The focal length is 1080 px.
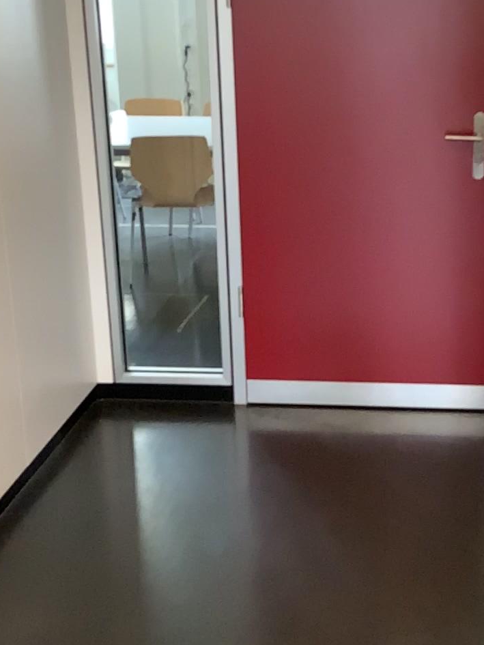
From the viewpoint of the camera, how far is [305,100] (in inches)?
151

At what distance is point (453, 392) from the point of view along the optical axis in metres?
4.11

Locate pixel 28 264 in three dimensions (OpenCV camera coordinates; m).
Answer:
(-0.69, -0.19, 3.57)

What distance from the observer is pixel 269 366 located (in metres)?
4.19

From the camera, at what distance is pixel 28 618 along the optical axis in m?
2.87

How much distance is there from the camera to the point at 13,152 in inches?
134

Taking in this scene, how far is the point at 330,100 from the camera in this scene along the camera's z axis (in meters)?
3.82

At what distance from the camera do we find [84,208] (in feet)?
13.3

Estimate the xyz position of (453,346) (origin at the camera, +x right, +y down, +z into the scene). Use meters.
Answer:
(0.80, 0.09, 4.05)

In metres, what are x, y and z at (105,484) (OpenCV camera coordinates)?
(-0.45, 0.54, 3.64)

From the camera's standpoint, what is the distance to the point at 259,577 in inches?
119

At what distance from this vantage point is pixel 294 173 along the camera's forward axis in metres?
3.92
